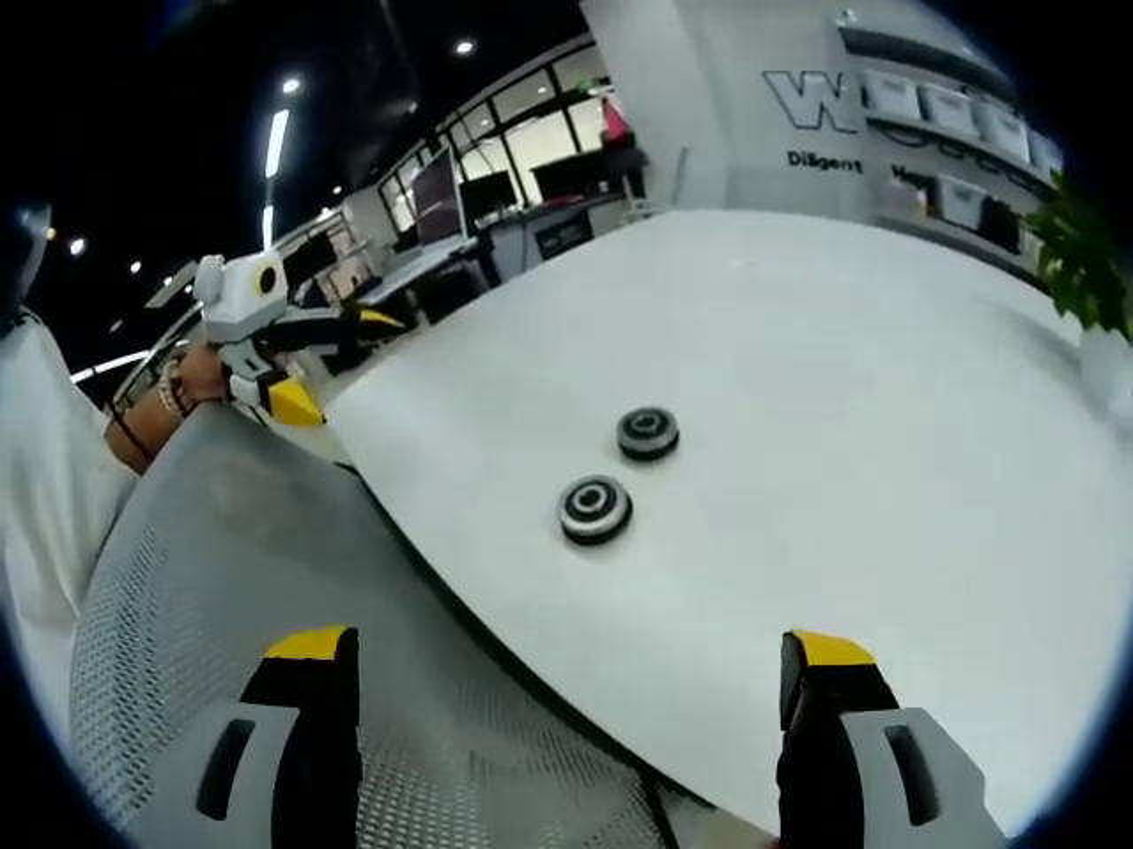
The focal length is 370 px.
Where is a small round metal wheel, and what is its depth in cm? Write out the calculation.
Position in the image: (595, 504)
Opposite edges: (560, 511), (631, 511)
Size in the image = 631 - 560 = 71 px
Actual size: about 4.2 cm
Depth = focal length * actual size / size in the image = 370 * 4.2 / 71 = 21.9 cm
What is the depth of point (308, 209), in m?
3.093
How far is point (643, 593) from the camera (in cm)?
18.4
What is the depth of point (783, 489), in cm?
20.4
